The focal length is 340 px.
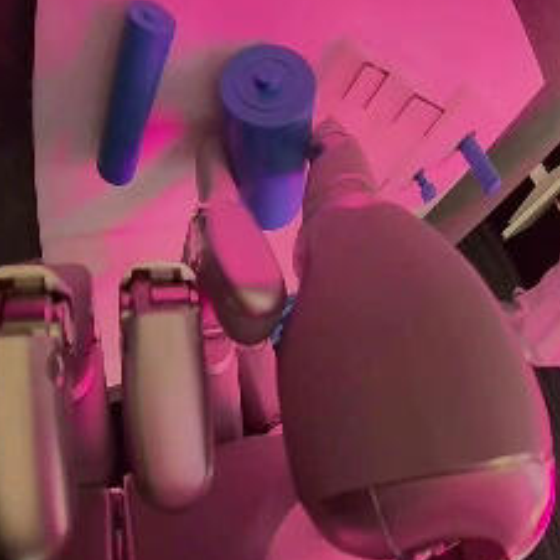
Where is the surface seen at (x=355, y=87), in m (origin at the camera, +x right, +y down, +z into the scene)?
(0.031, -0.063, 0.126)

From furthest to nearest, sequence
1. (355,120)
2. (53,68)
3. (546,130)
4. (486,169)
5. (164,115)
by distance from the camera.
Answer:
1. (546,130)
2. (486,169)
3. (355,120)
4. (164,115)
5. (53,68)

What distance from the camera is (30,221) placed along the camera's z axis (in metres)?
0.117

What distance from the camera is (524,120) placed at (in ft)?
0.996

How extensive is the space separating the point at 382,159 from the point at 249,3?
11.5 cm

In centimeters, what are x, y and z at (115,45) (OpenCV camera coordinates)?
(-4.9, -5.3, 8.1)

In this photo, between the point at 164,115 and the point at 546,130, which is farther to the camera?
the point at 546,130

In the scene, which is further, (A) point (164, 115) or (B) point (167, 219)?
(B) point (167, 219)

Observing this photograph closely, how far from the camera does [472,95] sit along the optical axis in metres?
0.199

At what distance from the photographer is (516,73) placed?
20.8 cm

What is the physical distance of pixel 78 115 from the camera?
91mm

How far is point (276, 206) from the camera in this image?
0.427 feet

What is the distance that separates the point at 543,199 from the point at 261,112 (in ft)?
6.263

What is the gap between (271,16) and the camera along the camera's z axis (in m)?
0.097

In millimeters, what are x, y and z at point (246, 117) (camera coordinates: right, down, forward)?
(-11, -41, 101)

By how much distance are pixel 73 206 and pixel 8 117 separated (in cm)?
4.1

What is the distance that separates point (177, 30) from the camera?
0.285 feet

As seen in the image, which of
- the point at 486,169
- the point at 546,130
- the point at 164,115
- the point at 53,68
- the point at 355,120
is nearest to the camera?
the point at 53,68

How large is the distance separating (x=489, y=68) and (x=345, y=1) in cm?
14.9

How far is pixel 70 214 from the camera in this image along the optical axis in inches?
4.76

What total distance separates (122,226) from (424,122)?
16.0 cm

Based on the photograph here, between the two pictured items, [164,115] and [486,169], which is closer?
[164,115]

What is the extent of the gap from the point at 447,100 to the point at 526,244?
238.1 centimetres
